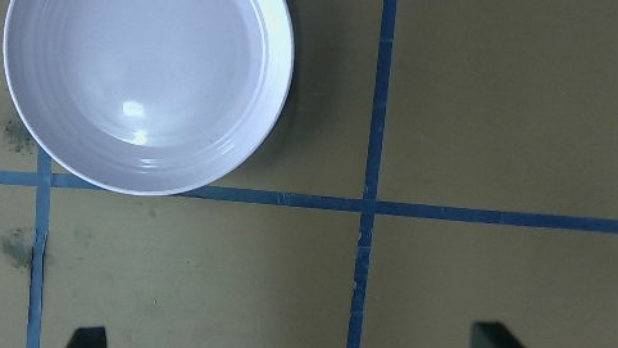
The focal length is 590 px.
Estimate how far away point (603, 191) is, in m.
0.43
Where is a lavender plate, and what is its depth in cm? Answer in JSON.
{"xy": [150, 46], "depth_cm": 42.7}
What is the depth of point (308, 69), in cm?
43.0
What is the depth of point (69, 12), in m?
0.42
